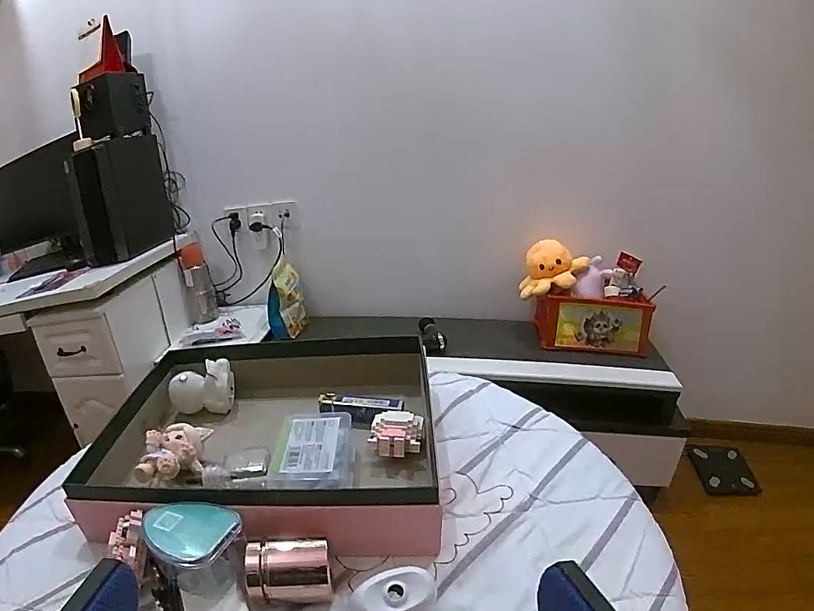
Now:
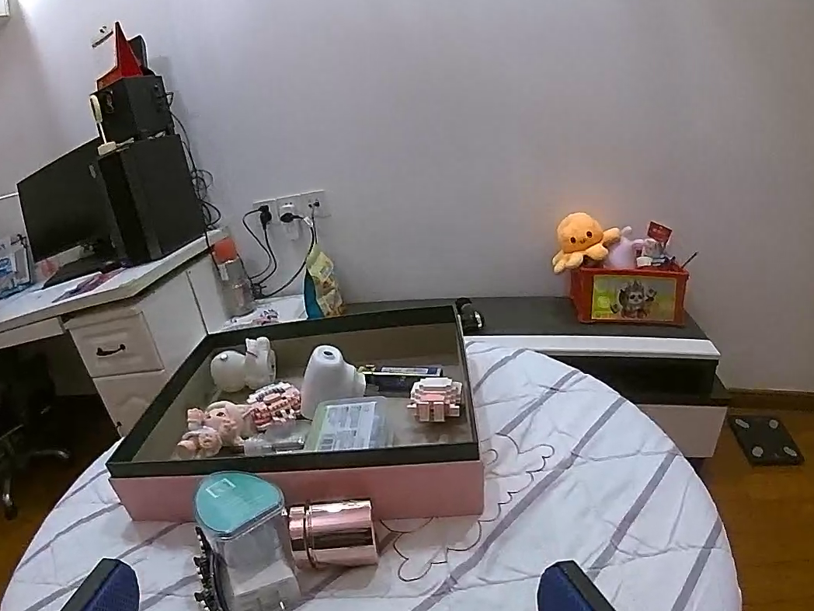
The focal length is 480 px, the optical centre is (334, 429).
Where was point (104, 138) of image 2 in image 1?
[80, 134]
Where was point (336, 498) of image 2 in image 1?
[292, 536]
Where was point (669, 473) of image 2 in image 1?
[628, 519]
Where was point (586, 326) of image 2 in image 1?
[549, 352]
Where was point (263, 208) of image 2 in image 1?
[233, 216]
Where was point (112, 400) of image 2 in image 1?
[70, 402]
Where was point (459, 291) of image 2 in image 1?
[423, 309]
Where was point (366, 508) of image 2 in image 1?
[322, 547]
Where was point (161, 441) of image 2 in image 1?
[118, 461]
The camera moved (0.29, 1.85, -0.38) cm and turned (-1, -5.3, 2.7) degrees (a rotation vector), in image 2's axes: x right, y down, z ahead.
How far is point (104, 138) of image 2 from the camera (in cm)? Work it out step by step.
Same point in image 1: (80, 134)
Lens distortion: too large to triangulate
Depth by eye ≈ 109.2 cm
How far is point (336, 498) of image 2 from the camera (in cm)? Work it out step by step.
Same point in image 1: (292, 536)
Lens distortion: small
Corrected for the turn = (292, 536) rotated by (1, 5.3, -2.7) degrees = (341, 528)
Disparity in y = 528 - 498 = 30 px
Pixels from centre = 528 - 429 = 99 px
Depth = (focal length · move down - pixels from centre · move ahead) / disparity = (480 · 1.85 - 99 · (-0.38)) / 30 = (888 - (-37.62)) / 30 = 925.62 / 30 = 30.9 cm
